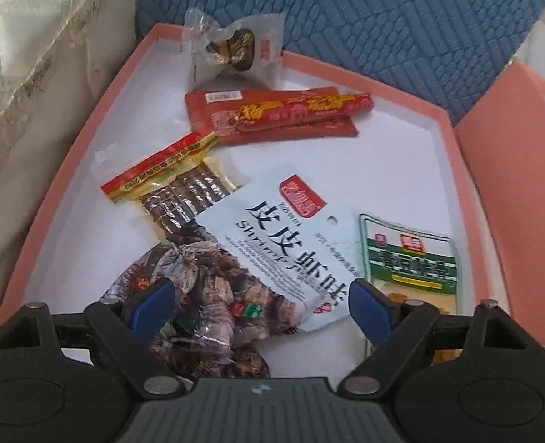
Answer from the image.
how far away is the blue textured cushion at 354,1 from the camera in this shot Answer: Estimated at 25.7 centimetres.
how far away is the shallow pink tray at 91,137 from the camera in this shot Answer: Estimated at 22.1 centimetres.
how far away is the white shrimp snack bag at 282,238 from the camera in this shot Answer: Estimated at 24.0 centimetres.
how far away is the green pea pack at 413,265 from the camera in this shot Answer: Estimated at 25.8 centimetres.
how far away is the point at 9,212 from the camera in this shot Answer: Estimated at 14.8 centimetres.
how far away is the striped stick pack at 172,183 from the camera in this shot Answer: Estimated at 23.7 centimetres.
